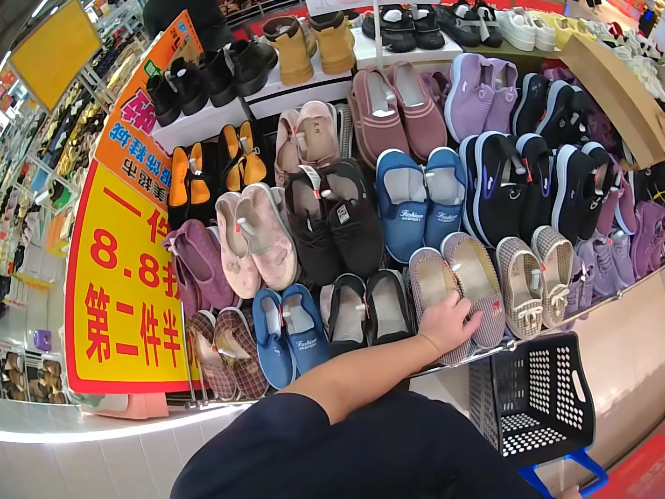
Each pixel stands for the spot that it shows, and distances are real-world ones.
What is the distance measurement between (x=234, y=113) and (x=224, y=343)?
1.944ft

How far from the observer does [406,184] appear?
55.8 centimetres

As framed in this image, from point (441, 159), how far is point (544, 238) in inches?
10.26

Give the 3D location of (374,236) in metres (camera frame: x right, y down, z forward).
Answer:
(0.080, -0.026, 0.543)

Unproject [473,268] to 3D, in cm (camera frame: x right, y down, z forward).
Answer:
(27.7, 3.7, 51.7)

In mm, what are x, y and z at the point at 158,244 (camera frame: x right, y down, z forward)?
(-471, -16, 673)

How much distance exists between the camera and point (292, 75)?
600mm

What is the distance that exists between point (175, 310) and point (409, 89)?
0.788 m

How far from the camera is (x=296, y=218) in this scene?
0.542m

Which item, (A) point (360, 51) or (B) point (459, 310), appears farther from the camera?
(A) point (360, 51)

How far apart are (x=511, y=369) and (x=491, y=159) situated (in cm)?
114.1

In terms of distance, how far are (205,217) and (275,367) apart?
0.522 meters

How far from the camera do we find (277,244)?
60.7 centimetres

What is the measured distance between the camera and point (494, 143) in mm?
448

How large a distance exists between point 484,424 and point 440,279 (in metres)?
0.753

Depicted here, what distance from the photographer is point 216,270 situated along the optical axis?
2.107 ft

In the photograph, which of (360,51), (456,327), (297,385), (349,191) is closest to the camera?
(297,385)

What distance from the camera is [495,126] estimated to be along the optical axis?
1.799ft

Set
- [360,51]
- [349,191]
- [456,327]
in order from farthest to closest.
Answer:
[360,51]
[349,191]
[456,327]

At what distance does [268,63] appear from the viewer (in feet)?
2.104

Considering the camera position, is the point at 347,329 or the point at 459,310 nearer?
the point at 459,310

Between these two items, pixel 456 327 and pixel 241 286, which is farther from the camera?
pixel 241 286

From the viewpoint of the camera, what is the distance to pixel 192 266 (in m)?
0.632
